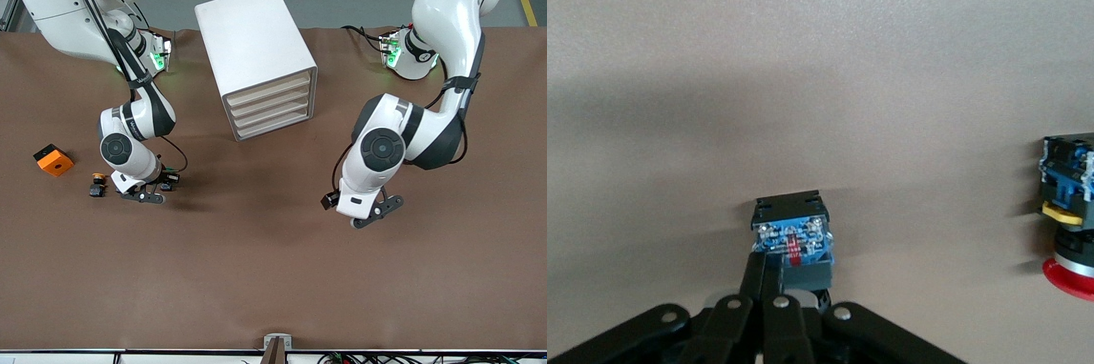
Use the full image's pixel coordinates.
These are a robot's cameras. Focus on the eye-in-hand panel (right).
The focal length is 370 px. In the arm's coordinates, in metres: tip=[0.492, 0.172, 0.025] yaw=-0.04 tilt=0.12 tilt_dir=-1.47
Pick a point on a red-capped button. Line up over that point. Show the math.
Red-capped button: at (1070, 234)
Going straight down, the gripper lands at: (768, 239)
Gap right in the picture ≈ 0.147 m
Gap up in the picture ≈ 0.009 m
Picture right, in the arm's axes = (cos(yaw), sin(yaw)) = (cos(-0.04), sin(-0.04)) = (0.999, -0.040)
Picture up, in the arm's axes = (-sin(yaw), cos(yaw)) = (0.040, 0.999)
Move = gap right × picture right + gap up × picture up = 0.147 × (0.999, -0.040) + 0.009 × (0.040, 0.999) = (0.147, 0.003) m
New position = tip + move = (0.492, 0.172) + (0.147, 0.003) = (0.639, 0.175) m
Length of the move = √(0.147² + 0.003²) = 0.147 m
Lined up before moving (within 0.02 m)? 0.147 ≥ 0.02, so no
